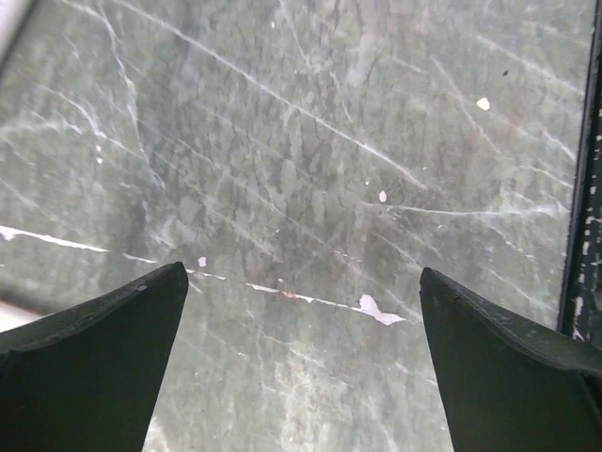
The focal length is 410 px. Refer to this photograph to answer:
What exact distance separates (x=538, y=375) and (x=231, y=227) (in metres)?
0.260

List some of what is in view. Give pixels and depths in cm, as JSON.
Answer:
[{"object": "scratched grey tabletop", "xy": [298, 140], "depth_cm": 31.6}]

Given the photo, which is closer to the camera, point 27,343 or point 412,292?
point 27,343

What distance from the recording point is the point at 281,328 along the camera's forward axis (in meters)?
0.290

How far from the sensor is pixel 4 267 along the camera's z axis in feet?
1.067

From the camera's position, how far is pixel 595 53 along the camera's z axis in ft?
0.985

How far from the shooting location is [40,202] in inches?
13.08

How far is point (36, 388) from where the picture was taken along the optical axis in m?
0.073

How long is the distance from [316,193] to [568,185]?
7.23 inches

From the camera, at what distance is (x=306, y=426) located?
27.5 cm

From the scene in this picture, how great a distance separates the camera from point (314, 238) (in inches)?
11.80

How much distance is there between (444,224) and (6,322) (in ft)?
1.042

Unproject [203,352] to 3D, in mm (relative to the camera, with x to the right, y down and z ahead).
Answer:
(-69, 91, 293)

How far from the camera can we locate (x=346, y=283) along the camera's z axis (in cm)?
29.0

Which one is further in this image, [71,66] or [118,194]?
[71,66]

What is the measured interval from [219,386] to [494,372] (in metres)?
0.240

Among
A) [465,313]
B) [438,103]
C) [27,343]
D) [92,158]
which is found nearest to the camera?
[27,343]

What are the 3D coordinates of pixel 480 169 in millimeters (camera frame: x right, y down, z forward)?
(133, -41, 294)
